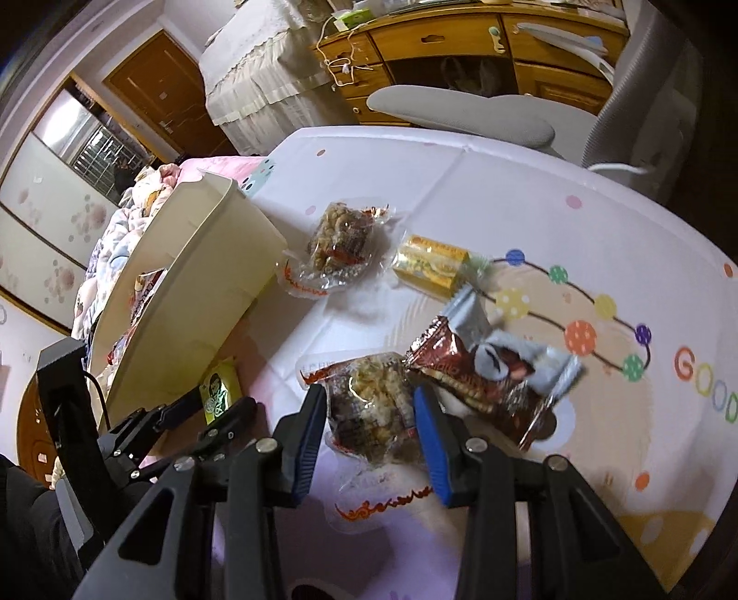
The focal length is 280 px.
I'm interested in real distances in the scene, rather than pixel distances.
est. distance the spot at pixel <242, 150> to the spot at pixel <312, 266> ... 246.0 cm
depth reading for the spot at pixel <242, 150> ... 192.1 cm
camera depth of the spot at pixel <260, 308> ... 23.5 cm
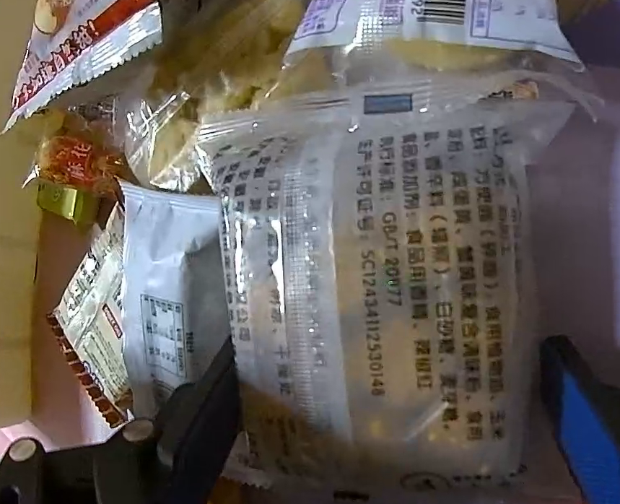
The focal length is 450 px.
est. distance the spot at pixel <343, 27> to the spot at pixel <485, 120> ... 4.1 cm
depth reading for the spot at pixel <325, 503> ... 14.0 cm
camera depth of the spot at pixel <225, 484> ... 14.9 cm
